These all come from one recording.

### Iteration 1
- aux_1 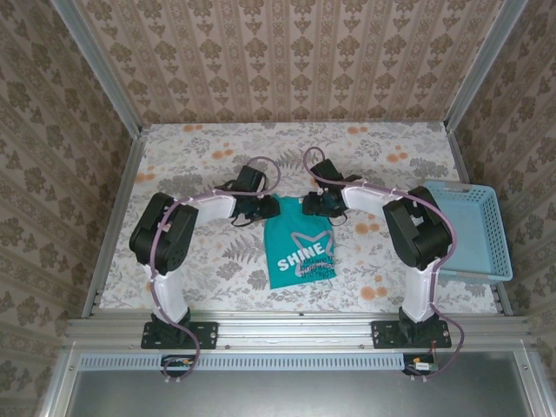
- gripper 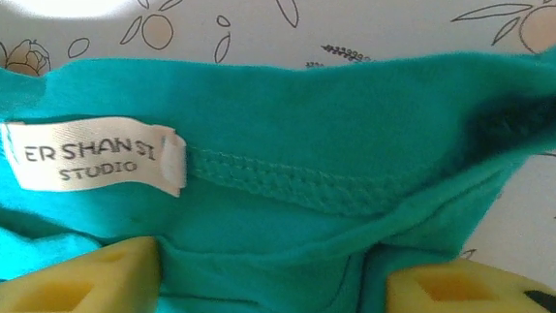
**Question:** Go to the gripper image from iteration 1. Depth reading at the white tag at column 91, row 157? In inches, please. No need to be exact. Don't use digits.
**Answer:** Three inches.


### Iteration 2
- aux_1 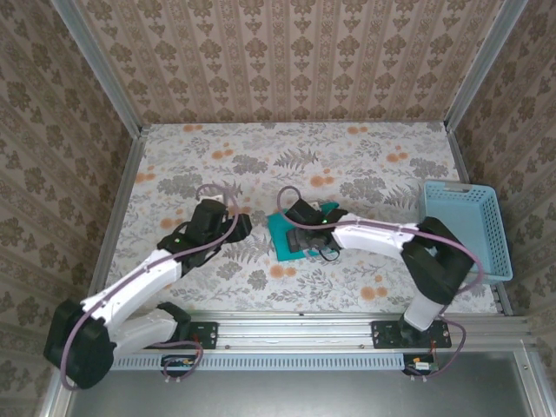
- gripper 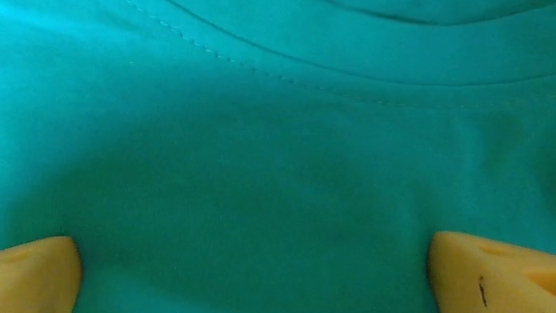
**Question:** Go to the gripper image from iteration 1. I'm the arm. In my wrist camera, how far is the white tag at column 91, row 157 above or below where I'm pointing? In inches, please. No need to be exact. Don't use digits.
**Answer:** One inch up.

